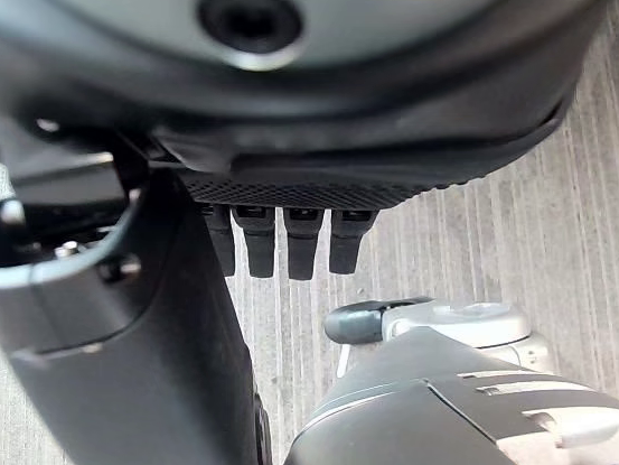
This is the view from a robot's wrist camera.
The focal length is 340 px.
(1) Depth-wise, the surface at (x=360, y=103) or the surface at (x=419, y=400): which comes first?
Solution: The surface at (x=360, y=103)
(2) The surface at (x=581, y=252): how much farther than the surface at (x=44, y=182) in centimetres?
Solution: 47.0 centimeters
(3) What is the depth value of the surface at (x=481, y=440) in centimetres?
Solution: 7.9 centimeters
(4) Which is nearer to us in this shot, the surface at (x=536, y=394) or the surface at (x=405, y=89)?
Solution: The surface at (x=405, y=89)
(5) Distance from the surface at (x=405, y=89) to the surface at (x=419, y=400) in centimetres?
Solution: 8.9 centimeters
